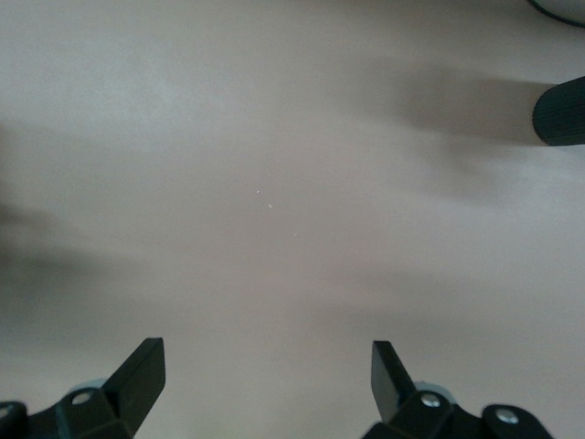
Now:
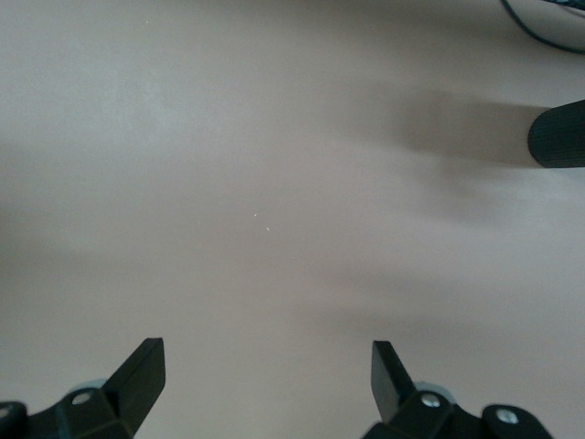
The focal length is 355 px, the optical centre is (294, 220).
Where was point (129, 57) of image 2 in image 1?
[130, 31]
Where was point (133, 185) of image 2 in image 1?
[136, 161]
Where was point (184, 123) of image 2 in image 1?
[186, 98]
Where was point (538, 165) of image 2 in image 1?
[543, 143]
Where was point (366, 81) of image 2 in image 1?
[369, 57]
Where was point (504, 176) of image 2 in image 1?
[507, 153]
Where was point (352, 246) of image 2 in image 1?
[354, 224]
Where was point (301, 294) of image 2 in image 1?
[303, 271]
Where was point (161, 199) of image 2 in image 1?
[163, 176]
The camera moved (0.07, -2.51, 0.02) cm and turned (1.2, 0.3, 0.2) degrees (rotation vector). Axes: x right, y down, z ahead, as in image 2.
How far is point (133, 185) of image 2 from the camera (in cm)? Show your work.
Match in image 1: (136, 161)
Lens distortion: small
Without the rotation = (136, 161) rotated by (-1.2, -0.3, -0.2) degrees = (134, 169)
Parallax in y = 169 − 185 = -16 px
Pixels from centre = 169 − 220 = -51 px
Depth = (focal length × move down − pixels from centre × move ahead) / parallax = (355 × (-2.51) − (-51) × 0.02) / (-16) = (-891.05 − (-1.02)) / (-16) = -890.03 / (-16) = 55.6 cm
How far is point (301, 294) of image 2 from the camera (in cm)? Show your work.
Match in image 1: (303, 271)
Lens distortion: small
Without the rotation = (303, 271) rotated by (-1.2, -0.3, -0.2) degrees = (301, 279)
Parallax in y = 279 − 294 = -15 px
Pixels from centre = 279 − 220 = 59 px
Depth = (focal length × move down − pixels from centre × move ahead) / parallax = (355 × (-2.51) − 59 × 0.02) / (-15) = (-891.05 − 1.18) / (-15) = -892.23 / (-15) = 59.5 cm
